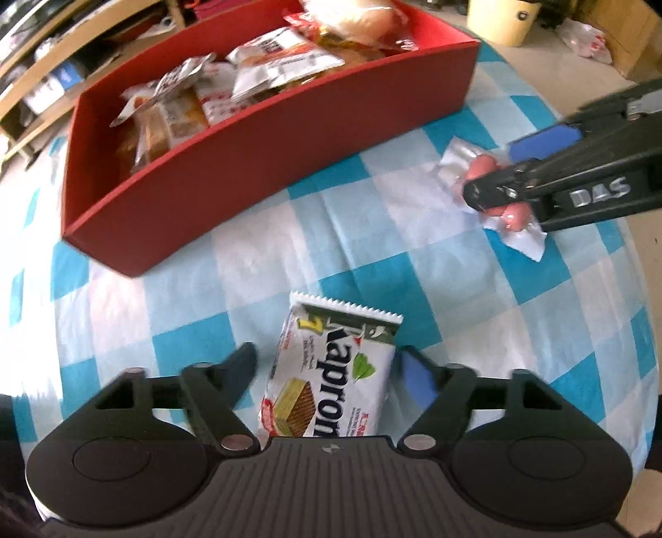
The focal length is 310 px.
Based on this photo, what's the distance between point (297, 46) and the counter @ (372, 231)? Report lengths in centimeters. 14.3 centimeters
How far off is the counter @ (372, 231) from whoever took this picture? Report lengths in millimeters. 181 millimeters
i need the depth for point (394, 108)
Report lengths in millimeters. 172 millimeters
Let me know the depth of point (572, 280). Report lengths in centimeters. 16.6 centimeters
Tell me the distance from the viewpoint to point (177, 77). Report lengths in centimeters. 16.0 centimeters
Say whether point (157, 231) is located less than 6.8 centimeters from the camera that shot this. No
